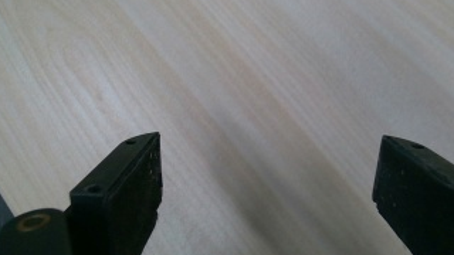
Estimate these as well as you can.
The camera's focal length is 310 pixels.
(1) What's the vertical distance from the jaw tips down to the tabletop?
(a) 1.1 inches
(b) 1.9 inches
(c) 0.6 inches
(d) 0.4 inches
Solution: a
